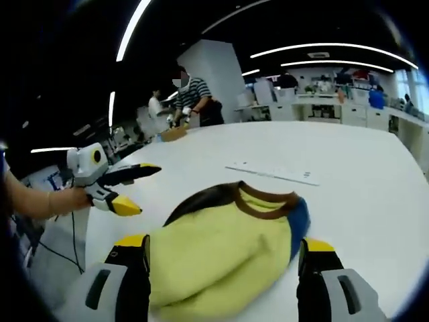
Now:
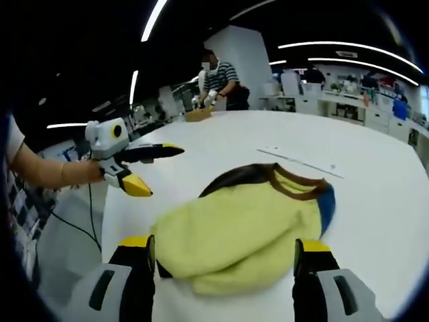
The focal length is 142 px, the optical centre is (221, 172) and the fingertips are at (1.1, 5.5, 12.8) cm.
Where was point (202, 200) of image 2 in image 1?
[165, 229]
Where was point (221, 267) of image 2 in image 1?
[187, 296]
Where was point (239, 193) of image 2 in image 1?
[203, 218]
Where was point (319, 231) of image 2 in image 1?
[289, 251]
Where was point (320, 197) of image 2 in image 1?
[290, 214]
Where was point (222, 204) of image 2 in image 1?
[186, 231]
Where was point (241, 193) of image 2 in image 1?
[205, 218]
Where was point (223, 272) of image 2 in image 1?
[186, 301]
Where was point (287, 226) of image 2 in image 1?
[254, 248]
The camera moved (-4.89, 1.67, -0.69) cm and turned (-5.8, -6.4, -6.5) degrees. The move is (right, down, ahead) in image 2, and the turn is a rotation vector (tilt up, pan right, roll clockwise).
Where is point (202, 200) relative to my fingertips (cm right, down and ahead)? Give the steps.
Match in image 1: (165, 229)
Lens distortion: too large to triangulate
Estimated depth ≈ 24.9 cm
Right of the camera ≈ -3.5 cm
Down from the camera ≈ 4.9 cm
From the fingertips = (right, down, depth) − fingertips = (-3.5, 4.9, 24.9) − (1.1, 5.5, 12.8) = (-4.6, -0.6, 12.1) cm
Would closing now pinch that exact spot? no
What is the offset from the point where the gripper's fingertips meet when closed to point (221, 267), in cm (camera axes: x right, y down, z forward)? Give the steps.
Match in image 1: (187, 296)
Lens distortion: too large to triangulate
Estimated depth ≈ 14.2 cm
Right of the camera ≈ 0.0 cm
Down from the camera ≈ 11.3 cm
From the fingertips = (right, down, depth) − fingertips = (0.0, 11.3, 14.2) − (1.1, 5.5, 12.8) = (-1.1, 5.8, 1.4) cm
Would closing now pinch that exact spot? no
